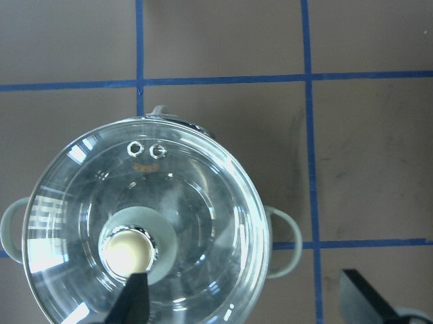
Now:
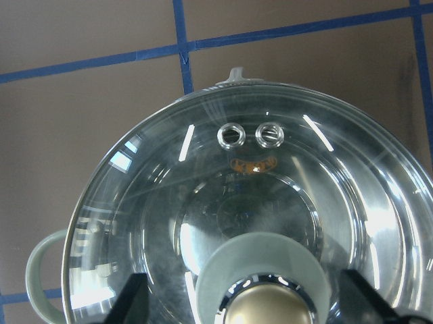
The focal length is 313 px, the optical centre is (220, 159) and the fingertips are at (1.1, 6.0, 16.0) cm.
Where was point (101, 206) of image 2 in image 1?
[55, 186]
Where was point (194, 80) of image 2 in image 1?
[145, 107]
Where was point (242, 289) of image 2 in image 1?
[122, 230]
